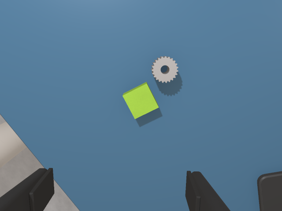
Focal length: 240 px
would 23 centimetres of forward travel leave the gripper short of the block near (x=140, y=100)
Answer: no
